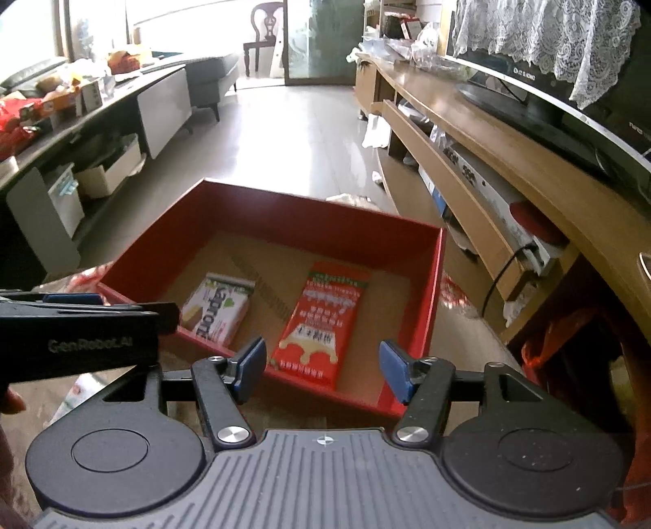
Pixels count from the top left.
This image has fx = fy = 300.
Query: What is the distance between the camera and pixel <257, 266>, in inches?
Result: Approx. 12.7 inches.
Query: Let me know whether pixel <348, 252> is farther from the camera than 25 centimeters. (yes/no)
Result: Yes.
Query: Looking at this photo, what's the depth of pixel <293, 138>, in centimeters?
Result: Approx. 129.5 centimeters.
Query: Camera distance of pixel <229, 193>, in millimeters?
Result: Approx. 324 millimeters.
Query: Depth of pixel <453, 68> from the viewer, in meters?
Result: Approx. 0.796 meters.
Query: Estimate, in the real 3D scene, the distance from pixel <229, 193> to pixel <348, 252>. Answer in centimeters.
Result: Approx. 15.0 centimeters.
